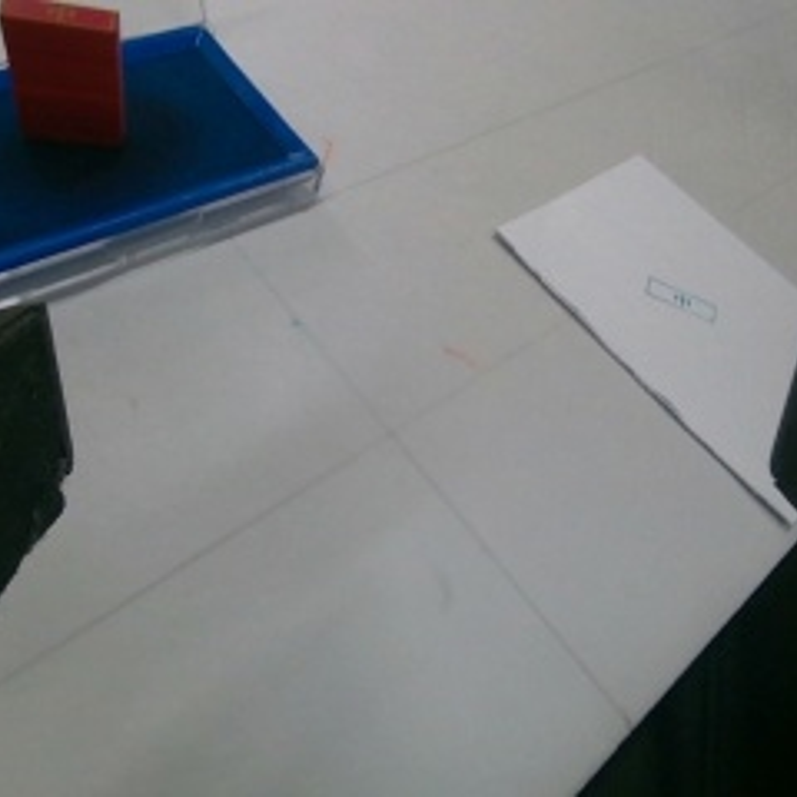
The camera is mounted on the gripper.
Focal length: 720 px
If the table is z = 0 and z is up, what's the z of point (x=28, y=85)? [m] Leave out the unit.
0.033
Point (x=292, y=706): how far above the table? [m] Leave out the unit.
0.000
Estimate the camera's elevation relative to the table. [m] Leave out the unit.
0.191
